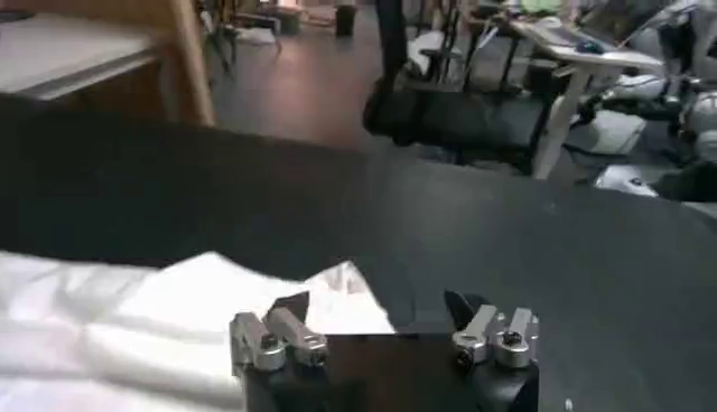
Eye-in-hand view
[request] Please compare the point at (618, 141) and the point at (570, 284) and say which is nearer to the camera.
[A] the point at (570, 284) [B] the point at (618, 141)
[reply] A
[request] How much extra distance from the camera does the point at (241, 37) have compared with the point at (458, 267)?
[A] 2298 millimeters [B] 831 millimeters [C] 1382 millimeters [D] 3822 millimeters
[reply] D
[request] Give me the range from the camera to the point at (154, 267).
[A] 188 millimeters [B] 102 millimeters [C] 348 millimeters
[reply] C
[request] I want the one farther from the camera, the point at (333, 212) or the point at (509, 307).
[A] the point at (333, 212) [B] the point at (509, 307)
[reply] A
